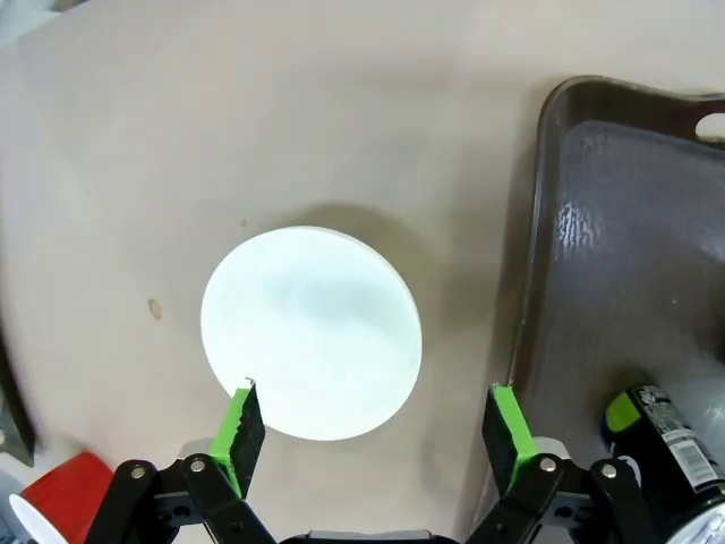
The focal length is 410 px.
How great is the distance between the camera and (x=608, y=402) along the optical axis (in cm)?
22.1

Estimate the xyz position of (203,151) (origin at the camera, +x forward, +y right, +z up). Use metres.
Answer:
(0.224, -0.098, 0.077)

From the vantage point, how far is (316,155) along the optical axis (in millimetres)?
214

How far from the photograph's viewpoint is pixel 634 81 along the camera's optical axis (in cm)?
16.9

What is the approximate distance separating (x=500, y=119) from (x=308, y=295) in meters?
0.13

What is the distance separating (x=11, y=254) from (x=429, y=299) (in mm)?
376

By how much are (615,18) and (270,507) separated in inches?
16.56

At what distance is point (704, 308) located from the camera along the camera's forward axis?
0.628 feet

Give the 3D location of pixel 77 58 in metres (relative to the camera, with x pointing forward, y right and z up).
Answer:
(0.217, -0.215, 0.165)

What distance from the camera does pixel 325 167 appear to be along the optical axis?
0.21 metres

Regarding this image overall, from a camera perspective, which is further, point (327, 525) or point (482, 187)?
point (327, 525)

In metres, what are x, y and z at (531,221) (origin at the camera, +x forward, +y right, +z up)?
(0.180, 0.076, 0.028)

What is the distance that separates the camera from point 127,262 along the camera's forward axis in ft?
0.84

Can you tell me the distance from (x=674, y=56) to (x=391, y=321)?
216mm

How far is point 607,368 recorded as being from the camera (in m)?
0.21

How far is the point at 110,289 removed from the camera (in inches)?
10.50

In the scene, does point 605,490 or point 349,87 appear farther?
point 349,87

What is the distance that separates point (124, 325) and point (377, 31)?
266 mm

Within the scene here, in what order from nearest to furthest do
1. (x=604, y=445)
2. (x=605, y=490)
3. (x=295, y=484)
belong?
(x=605, y=490) → (x=604, y=445) → (x=295, y=484)

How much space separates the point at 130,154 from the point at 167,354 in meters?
0.14

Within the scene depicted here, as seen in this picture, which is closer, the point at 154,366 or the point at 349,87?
the point at 349,87

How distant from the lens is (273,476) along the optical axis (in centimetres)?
29.1

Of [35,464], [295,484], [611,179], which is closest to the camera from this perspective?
[611,179]
